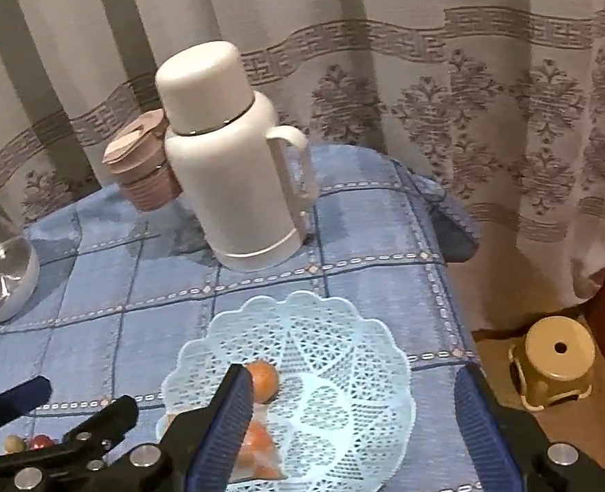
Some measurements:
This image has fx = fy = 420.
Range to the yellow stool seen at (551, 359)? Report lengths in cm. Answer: 88.5 cm
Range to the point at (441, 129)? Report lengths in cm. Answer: 56.6 cm
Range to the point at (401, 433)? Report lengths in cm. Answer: 28.8 cm
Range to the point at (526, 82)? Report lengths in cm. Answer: 56.7 cm
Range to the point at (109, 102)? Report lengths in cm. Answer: 54.2 cm
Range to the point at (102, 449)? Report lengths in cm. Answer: 16.3 cm
